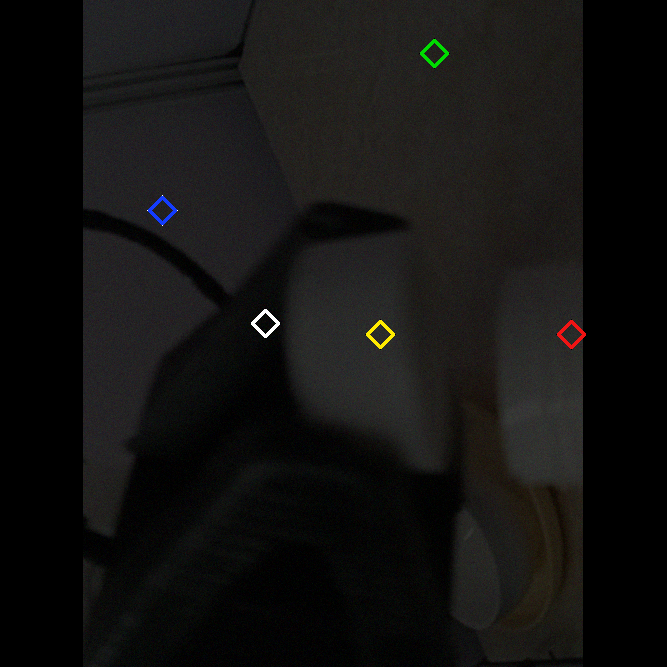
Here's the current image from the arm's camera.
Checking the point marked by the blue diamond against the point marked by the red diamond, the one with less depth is the point marked by the red diamond.
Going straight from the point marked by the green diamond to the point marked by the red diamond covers fifty-one centimetres.
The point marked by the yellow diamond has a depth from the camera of eight centimetres.
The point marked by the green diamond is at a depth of fifty-five centimetres.
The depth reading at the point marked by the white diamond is twelve centimetres.
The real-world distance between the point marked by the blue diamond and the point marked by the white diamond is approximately seventy-seven centimetres.
